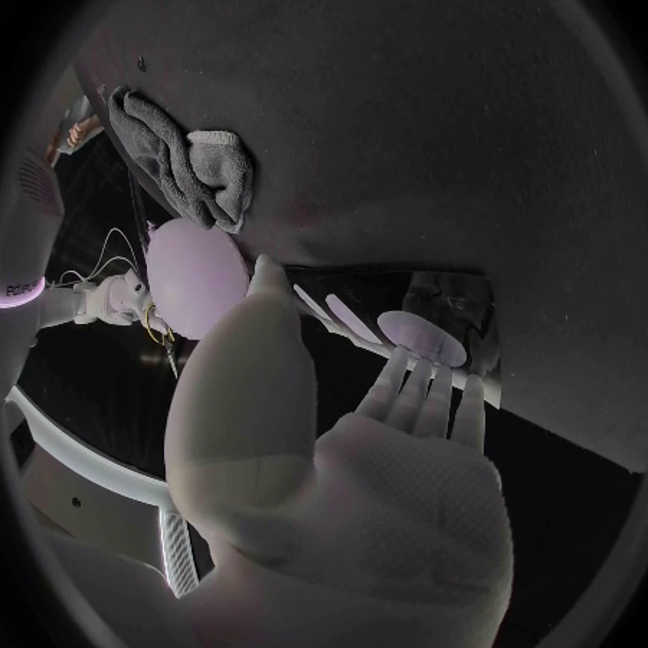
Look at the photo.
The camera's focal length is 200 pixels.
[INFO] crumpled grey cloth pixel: [187, 163]
